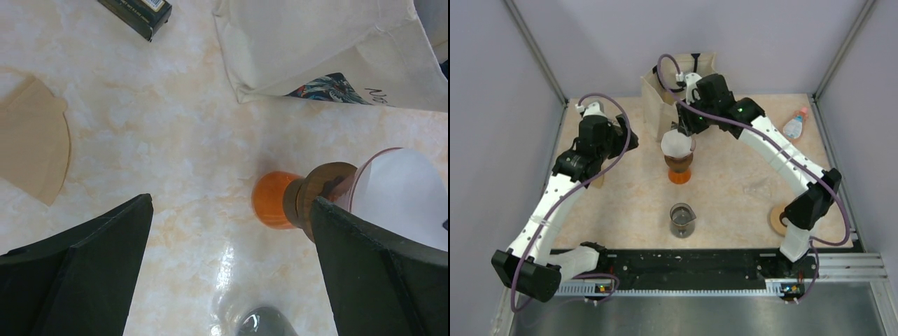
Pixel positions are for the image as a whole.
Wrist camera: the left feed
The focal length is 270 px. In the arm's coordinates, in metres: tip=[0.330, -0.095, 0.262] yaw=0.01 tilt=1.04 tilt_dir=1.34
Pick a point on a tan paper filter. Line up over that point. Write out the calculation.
Tan paper filter: pixel (31, 143)
Where the gripper would land: (165, 202)
Gap right in the picture ≈ -0.161 m
Gap up in the picture ≈ 0.070 m
Picture right, in the arm's axes = (cos(yaw), sin(yaw)) = (cos(0.01), sin(0.01)) = (1.000, 0.010)
Picture up, in the arm's axes = (-sin(yaw), cos(yaw)) = (-0.010, 1.000)
Move = gap right * picture right + gap up * picture up = -0.161 * (1.000, 0.010) + 0.070 * (-0.010, 1.000) = (-0.162, 0.068) m
New position = tip + move = (0.330, -0.095) + (-0.162, 0.068) = (0.168, -0.027) m
Distance to move = sqrt((-0.162)^2 + 0.068^2) = 0.176 m
Lined up already (within 0.02 m)? 0.176 >= 0.02, so no
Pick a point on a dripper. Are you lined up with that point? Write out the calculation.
Dripper: pixel (364, 176)
Where the gripper would land: (165, 202)
Gap right in the picture ≈ 0.127 m
Gap up in the picture ≈ 0.020 m
Picture right, in the arm's axes = (cos(yaw), sin(yaw)) = (cos(0.01), sin(0.01)) = (1.000, 0.010)
Picture up, in the arm's axes = (-sin(yaw), cos(yaw)) = (-0.010, 1.000)
Move = gap right * picture right + gap up * picture up = 0.127 * (1.000, 0.010) + 0.020 * (-0.010, 1.000) = (0.127, 0.021) m
New position = tip + move = (0.330, -0.095) + (0.127, 0.021) = (0.457, -0.074) m
Distance to move = sqrt(0.127^2 + 0.021^2) = 0.129 m
Lined up (within 0.02 m)? 0.129 >= 0.02, so no
